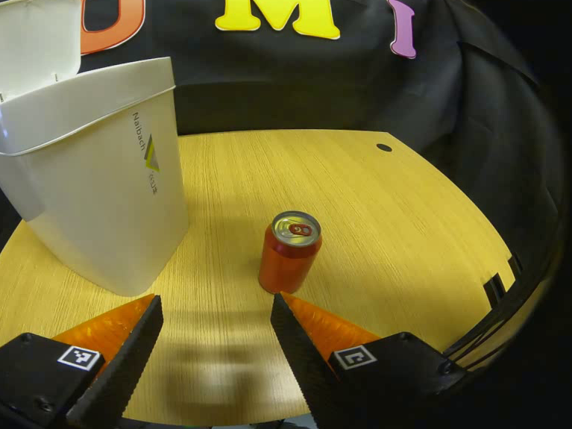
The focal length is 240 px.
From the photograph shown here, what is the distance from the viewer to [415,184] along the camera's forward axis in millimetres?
556

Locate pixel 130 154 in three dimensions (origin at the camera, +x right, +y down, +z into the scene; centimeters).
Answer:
(-13.0, -5.9, 16.5)

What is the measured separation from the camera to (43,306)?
6.75 inches

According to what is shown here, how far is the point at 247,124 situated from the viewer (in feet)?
1.936

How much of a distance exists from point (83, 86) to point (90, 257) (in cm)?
17.2

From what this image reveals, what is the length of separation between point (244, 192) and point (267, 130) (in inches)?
12.14

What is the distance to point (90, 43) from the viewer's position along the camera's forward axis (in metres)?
0.267

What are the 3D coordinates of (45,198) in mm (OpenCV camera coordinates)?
(-167, -11, 104)

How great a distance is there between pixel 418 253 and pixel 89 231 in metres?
0.444

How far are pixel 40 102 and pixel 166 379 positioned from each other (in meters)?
0.298

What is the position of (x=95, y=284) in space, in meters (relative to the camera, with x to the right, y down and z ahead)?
(-0.244, 0.114, 0.229)

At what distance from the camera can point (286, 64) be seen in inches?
19.58

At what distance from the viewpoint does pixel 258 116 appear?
585 mm

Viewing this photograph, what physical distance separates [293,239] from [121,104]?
0.198 metres

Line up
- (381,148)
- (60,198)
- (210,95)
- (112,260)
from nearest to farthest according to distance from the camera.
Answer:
(60,198) → (112,260) → (210,95) → (381,148)

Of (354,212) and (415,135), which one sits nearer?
(354,212)

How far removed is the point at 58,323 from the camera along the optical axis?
0.166 m

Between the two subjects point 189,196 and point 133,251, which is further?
point 189,196

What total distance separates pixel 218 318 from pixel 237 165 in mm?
360

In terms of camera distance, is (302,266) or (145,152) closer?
(145,152)

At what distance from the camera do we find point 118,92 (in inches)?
4.79

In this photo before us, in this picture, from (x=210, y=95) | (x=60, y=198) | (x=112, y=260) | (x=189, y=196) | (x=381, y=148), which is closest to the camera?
(x=60, y=198)

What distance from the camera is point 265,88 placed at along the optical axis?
20.90 inches
